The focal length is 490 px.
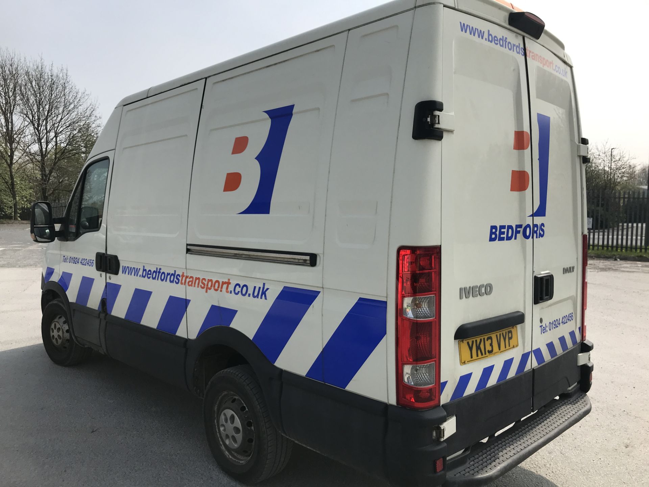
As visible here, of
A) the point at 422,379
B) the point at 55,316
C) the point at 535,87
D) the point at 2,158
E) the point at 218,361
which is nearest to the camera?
the point at 422,379

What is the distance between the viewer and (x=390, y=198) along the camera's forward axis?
7.07 feet

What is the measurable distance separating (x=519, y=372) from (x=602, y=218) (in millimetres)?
15554

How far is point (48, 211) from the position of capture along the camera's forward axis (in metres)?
4.70

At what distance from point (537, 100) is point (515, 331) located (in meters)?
1.28

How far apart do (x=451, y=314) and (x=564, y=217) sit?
129 cm

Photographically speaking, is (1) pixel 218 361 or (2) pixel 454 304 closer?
(2) pixel 454 304

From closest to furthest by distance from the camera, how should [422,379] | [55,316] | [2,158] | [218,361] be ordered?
[422,379] < [218,361] < [55,316] < [2,158]

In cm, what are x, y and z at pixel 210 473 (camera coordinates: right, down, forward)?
(-72, 145, 311)

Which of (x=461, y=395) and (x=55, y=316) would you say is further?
(x=55, y=316)

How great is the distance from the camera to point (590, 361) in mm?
3262

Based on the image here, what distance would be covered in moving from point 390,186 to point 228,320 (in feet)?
4.56

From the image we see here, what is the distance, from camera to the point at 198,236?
3.22 metres

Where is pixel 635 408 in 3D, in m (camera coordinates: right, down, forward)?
(2.59, 1.37, 4.10)

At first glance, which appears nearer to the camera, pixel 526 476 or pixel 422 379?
pixel 422 379

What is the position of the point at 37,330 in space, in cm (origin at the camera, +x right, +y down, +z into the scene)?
(-386, 117, 661)

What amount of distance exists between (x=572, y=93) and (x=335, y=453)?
8.55 feet

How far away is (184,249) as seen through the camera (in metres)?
3.34

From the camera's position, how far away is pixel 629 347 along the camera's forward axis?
5738 mm

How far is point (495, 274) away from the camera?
97.1 inches

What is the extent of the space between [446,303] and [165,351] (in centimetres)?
216

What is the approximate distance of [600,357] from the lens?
5410 mm

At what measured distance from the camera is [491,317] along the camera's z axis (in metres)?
2.45
